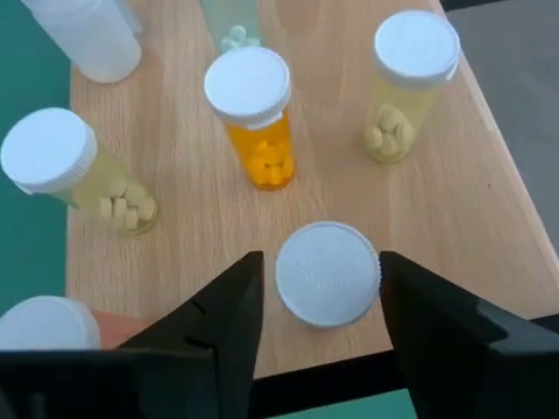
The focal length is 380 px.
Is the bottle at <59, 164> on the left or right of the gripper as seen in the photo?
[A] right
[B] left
[B]
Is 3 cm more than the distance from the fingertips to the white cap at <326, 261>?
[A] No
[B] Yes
[B]
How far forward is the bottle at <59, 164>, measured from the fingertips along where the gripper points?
1.1 cm
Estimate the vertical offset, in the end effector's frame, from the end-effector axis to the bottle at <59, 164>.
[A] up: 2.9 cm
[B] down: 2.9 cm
[A]
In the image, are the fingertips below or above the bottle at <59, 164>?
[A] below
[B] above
[A]
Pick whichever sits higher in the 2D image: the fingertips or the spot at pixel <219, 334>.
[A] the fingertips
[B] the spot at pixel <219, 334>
[A]
